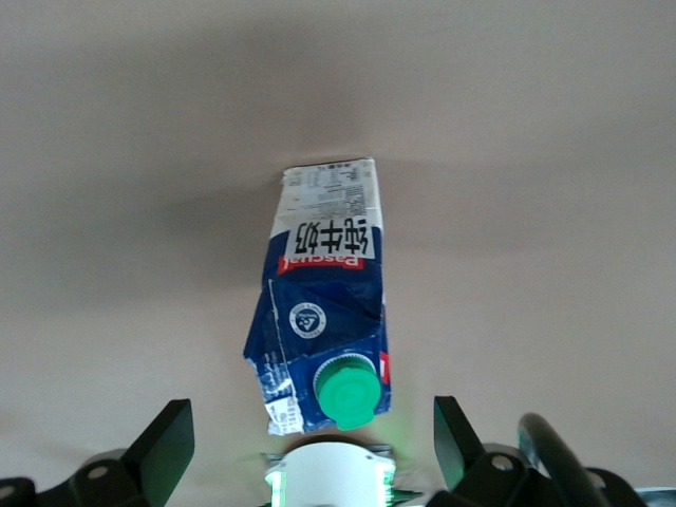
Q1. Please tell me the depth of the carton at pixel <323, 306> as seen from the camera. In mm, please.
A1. 201 mm

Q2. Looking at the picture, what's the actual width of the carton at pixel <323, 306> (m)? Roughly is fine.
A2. 0.06 m

